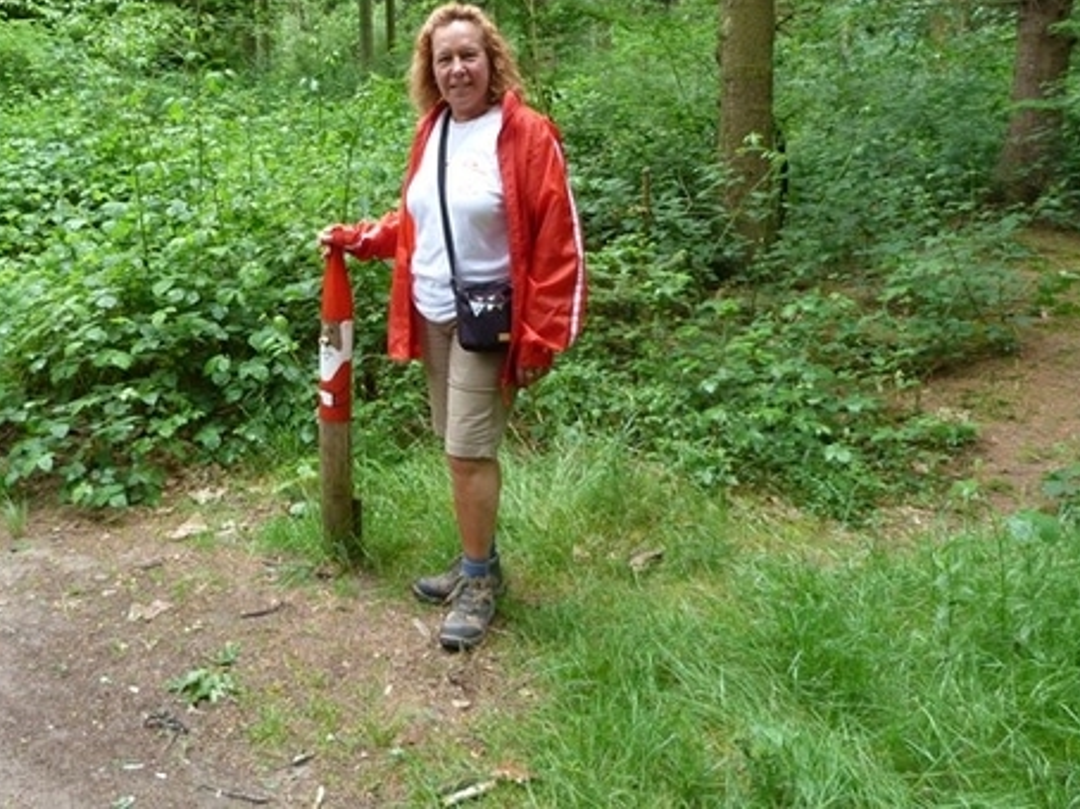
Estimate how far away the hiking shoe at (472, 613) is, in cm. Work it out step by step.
Opposite edges: (481, 576), (457, 652)
Real span across the line of sight ≈ 21.8 cm
Span in the image = √((481 - 457)² + (652 - 576)²) = 80 px
Focal length ≈ 1030 px
Distance from the camera = focal length · real span / span in the image = 1030 · 21.8 / 80 = 280.7 cm
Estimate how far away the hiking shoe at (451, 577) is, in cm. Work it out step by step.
Opposite edges: (411, 589), (503, 571)
Real span across the line of sight ≈ 27.4 cm
Span in the image = √((503 - 411)² + (589 - 571)²) = 94 px
Distance from the camera = focal length · real span / span in the image = 1030 · 27.4 / 94 = 300.2 cm
